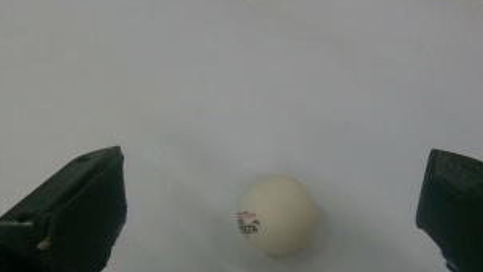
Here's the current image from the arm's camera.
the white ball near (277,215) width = 0.039 metres
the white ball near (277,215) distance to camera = 0.160 metres
